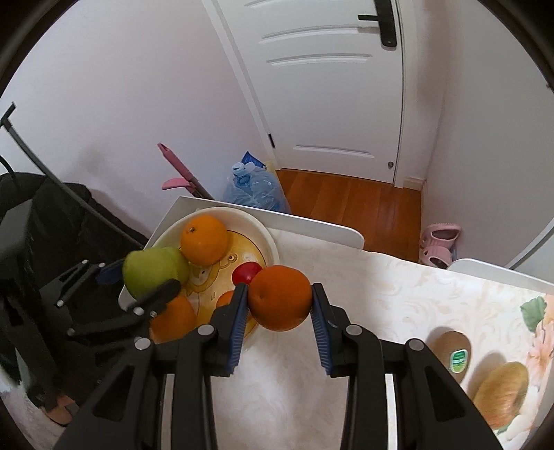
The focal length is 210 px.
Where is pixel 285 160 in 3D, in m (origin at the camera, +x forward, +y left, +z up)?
(1.354, -0.051, 0.504)

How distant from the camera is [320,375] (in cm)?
16.6

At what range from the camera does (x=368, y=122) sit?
863mm

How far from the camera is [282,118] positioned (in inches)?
41.65

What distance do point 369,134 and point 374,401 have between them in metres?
1.14

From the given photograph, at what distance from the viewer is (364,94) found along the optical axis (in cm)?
74.0

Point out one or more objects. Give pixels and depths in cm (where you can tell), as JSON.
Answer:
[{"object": "black handle", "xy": [384, 24]}, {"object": "pink-handled mop", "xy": [182, 170], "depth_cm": 42.1}, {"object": "white panelled door", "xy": [332, 103], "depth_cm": 85.9}]

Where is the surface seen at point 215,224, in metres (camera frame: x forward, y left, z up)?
(0.239, 0.072, 0.014)

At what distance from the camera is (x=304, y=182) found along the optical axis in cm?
131.1

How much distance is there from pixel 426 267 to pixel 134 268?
0.29m

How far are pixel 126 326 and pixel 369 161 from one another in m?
1.25

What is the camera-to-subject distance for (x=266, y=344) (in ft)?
0.64

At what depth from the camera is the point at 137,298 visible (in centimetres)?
16.0

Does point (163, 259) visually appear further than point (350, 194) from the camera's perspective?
No

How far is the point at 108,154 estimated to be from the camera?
18.97 inches

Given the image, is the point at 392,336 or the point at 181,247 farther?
the point at 181,247

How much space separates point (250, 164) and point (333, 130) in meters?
0.52

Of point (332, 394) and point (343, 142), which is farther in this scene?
point (343, 142)
